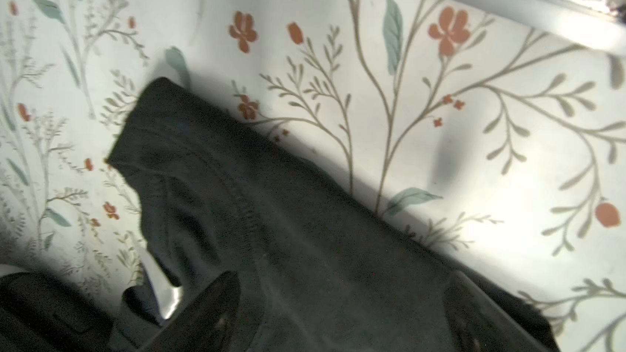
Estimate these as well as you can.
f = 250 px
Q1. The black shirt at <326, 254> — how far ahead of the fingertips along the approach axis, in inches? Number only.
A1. 1.0

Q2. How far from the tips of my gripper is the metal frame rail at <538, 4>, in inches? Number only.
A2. 4.7

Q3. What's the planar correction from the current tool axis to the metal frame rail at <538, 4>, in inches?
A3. 2.8 right, then 3.5 up

